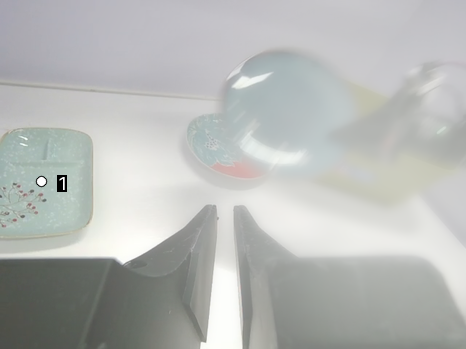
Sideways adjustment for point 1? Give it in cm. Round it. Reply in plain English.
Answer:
Estimate: 30 cm left.
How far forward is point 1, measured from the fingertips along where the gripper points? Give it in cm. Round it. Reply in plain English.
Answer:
Around 19 cm to go.
